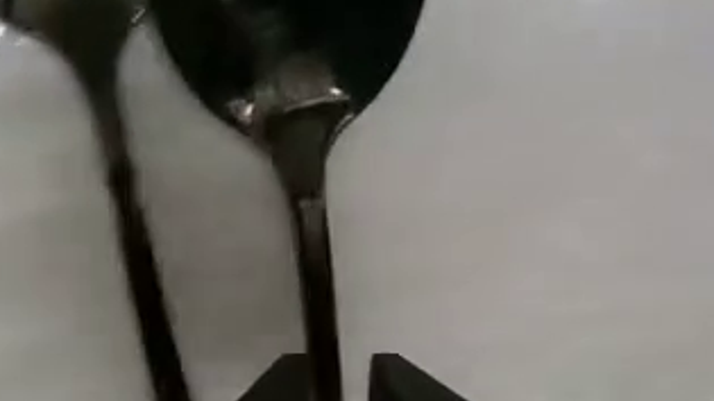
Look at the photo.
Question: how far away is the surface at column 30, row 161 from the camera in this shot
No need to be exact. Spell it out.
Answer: ten centimetres

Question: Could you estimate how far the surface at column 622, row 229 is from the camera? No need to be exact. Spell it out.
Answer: fourteen centimetres

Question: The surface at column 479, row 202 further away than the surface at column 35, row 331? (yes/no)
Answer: yes

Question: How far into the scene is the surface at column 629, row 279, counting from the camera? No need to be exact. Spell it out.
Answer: fourteen centimetres

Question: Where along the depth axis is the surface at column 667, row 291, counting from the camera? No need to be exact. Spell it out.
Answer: fifteen centimetres

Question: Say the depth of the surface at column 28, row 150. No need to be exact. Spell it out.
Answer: ten centimetres

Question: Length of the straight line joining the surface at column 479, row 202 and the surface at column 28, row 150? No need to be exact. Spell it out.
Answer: seven centimetres

